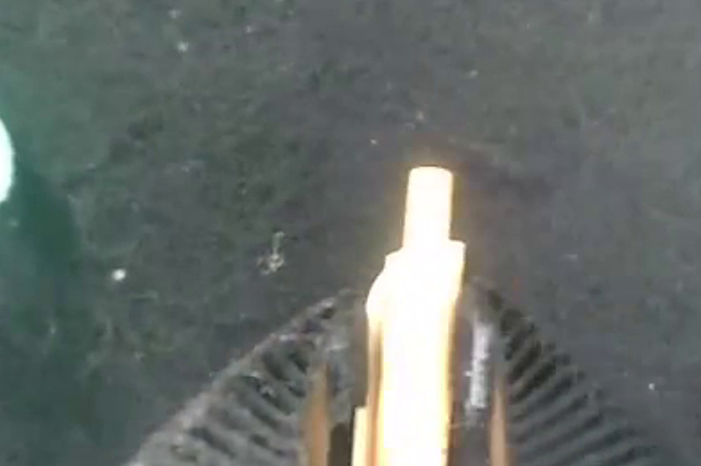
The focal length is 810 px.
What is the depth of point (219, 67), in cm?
11.8
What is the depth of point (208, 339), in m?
0.125
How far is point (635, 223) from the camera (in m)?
0.124
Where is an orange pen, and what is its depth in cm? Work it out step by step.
Pixel: (406, 398)
Endpoints: (367, 404), (452, 411)
Span in pixels = sqrt((452 - 367)^2 + (411 - 404)^2) = 85 px
Real span: about 1.3 cm
Distance = focal length * real span / span in pixels = 810 * 1.3 / 85 = 12.4 cm
